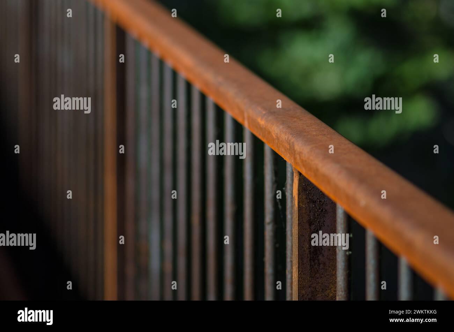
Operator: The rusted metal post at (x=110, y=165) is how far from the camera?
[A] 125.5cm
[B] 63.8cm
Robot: A
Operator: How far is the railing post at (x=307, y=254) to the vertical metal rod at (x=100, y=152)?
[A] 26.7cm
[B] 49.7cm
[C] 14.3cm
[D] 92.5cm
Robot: B
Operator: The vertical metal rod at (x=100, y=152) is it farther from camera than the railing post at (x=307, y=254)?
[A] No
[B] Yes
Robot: B
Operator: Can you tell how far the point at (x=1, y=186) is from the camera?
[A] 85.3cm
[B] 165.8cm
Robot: B
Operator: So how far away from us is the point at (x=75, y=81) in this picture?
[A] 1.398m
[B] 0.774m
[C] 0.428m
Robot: A
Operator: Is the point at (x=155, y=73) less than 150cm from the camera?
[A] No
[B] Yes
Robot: B
